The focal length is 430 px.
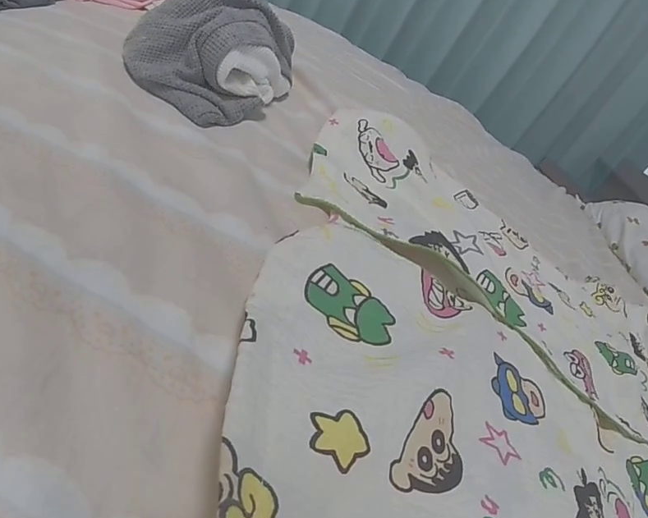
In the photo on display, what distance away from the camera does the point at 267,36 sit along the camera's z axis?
34.1cm

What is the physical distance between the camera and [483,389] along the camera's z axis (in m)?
0.204

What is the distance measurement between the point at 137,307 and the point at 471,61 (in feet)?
5.435

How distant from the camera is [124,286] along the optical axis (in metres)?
0.149

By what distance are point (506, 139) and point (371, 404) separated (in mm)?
1748

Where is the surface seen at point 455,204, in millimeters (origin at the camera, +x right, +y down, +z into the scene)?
(120, -51, 401)

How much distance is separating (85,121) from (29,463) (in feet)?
0.683

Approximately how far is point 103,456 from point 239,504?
0.041 m

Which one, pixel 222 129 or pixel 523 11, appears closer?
pixel 222 129

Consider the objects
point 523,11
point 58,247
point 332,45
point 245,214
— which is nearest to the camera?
point 58,247

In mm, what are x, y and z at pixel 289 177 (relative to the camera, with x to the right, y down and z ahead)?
(-22, -55, 294)

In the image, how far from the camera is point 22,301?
0.120m

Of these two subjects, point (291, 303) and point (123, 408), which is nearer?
point (123, 408)

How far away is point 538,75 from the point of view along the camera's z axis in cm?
151.4

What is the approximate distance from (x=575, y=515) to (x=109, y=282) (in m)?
0.241

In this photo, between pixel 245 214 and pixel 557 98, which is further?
pixel 557 98

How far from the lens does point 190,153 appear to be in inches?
10.06

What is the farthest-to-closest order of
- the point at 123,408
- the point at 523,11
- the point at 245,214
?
the point at 523,11, the point at 245,214, the point at 123,408

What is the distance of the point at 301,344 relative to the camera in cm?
15.9

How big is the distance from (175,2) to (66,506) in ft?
1.154

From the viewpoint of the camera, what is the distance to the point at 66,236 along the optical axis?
0.152 metres

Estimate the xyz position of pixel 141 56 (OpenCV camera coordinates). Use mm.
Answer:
(-131, -162, 301)

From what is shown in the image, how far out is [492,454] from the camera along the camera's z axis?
0.174m
